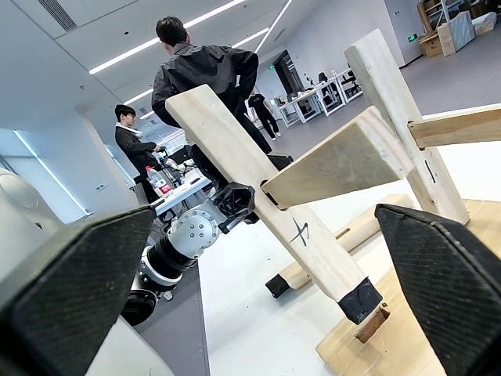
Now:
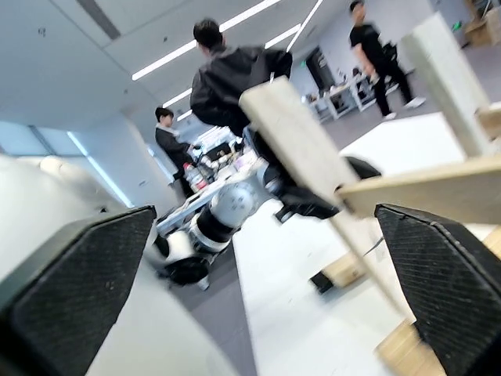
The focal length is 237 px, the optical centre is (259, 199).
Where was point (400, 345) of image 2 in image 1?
[336, 343]
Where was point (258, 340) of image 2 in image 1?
[215, 347]
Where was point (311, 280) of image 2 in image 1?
[267, 284]
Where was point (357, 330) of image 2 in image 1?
[305, 331]
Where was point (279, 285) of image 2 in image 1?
[238, 291]
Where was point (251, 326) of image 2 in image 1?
[209, 333]
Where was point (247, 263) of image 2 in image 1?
[209, 269]
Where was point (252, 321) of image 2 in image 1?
[210, 329]
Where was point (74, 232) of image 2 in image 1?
on the gripper
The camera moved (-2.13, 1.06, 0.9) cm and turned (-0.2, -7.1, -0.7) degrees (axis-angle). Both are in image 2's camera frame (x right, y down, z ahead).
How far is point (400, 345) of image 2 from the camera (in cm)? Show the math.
Match in image 1: (336, 343)
Lens distortion: small
Without the rotation = (336, 343) rotated by (0.2, 7.1, 0.7) degrees = (368, 350)
Shift in x = 368 - 400 = -32 px
Pixels from centre = 368 - 259 = 109 px
Depth = (focal length × move right - pixels from centre × move ahead) / shift = (237 × (-2.13) - 109 × 0.9) / (-32) = (-504.81 - 98.1) / (-32) = -602.91 / (-32) = 18.8 cm
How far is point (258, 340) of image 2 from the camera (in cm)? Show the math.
Match in image 1: (215, 347)
Lens distortion: small
Without the rotation = (215, 347) rotated by (0.2, 7.1, 0.7) degrees = (243, 343)
Shift in x = 243 - 258 = -15 px
Pixels from centre = 243 - 259 = -16 px
Depth = (focal length × move right - pixels from centre × move ahead) / shift = (237 × (-2.13) - (-16) × 0.9) / (-15) = (-504.81 - (-14.4)) / (-15) = -490.41 / (-15) = 32.7 cm
